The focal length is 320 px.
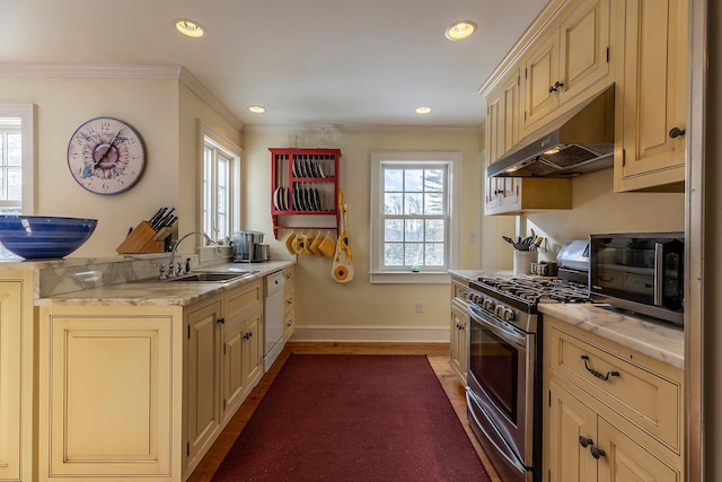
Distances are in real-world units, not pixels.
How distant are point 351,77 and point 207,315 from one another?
200 centimetres

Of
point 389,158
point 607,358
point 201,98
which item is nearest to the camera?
point 607,358

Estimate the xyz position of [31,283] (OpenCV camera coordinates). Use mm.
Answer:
(-1434, 186, 1409)

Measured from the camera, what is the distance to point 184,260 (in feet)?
8.22

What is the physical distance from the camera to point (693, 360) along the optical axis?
52cm

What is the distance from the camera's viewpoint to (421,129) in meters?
3.64

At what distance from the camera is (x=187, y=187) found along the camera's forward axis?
2.58 metres

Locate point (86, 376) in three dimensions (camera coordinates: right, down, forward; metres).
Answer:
(-1.22, 0.60, 1.43)

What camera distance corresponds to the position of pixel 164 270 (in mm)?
2164

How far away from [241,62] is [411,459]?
2.77 m

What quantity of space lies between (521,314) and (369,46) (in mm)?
1849

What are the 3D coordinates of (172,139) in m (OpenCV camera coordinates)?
(-1.41, -0.76, 2.43)

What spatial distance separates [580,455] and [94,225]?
2369 millimetres

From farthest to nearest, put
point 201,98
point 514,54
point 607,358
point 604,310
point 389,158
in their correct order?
point 389,158 → point 201,98 → point 514,54 → point 604,310 → point 607,358

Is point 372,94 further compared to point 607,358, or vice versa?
point 372,94

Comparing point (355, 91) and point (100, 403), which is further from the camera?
point (355, 91)

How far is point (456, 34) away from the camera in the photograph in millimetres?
1979

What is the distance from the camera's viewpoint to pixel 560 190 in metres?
2.21

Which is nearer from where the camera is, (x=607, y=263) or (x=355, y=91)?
(x=607, y=263)

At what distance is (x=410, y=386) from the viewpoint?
2.62 m

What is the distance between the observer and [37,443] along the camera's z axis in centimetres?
144

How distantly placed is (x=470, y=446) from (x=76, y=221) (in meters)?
2.41

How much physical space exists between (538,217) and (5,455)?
342 centimetres
